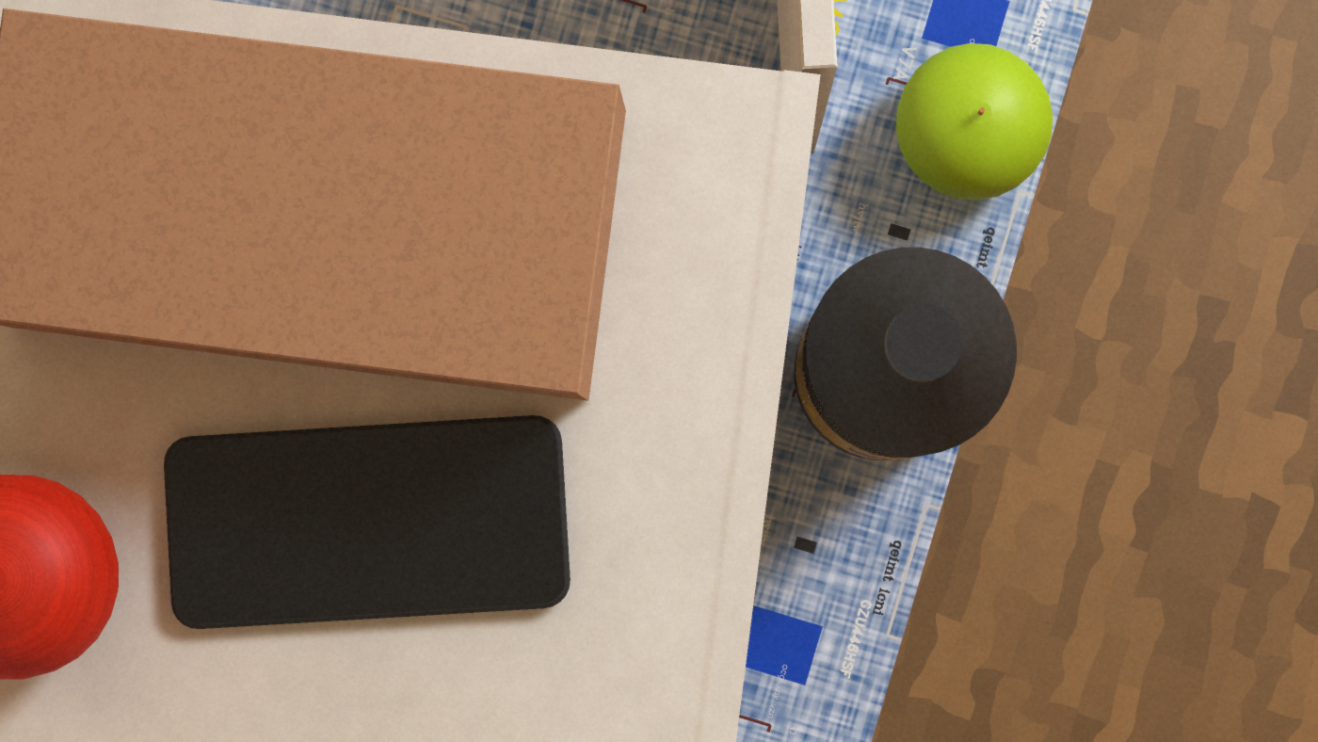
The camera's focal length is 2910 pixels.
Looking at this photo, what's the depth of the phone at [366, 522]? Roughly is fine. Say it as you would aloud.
forty-five inches
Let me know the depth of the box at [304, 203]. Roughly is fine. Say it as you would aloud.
forty-two inches
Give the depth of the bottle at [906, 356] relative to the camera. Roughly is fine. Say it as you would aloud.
forty-five inches
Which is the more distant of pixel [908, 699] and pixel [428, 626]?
pixel [908, 699]
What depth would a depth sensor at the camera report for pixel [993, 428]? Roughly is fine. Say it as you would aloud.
eighty-seven inches
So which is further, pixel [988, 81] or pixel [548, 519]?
pixel [988, 81]
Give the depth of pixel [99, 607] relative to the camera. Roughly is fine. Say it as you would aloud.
forty-three inches
